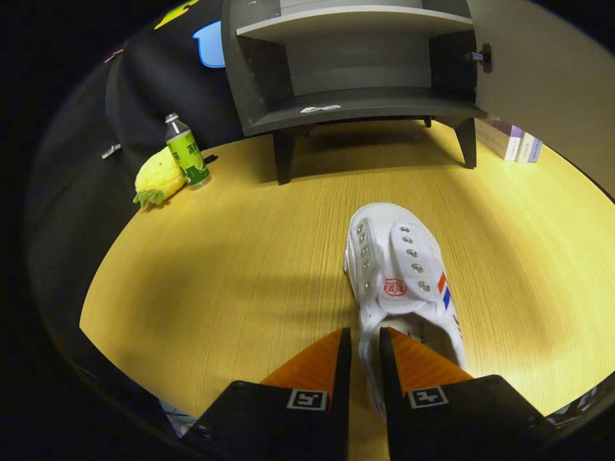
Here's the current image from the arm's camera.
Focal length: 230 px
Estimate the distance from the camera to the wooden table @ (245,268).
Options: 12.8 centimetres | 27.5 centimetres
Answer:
27.5 centimetres
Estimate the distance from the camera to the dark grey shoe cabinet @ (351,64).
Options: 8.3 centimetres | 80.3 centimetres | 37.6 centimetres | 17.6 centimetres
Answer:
37.6 centimetres
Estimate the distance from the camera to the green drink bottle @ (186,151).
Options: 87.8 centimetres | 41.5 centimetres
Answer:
41.5 centimetres
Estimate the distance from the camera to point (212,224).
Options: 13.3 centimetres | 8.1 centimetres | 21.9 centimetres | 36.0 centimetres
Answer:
36.0 centimetres
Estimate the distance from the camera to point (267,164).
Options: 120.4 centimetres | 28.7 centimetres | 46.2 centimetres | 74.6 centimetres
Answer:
46.2 centimetres
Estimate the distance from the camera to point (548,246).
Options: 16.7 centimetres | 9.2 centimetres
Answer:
16.7 centimetres
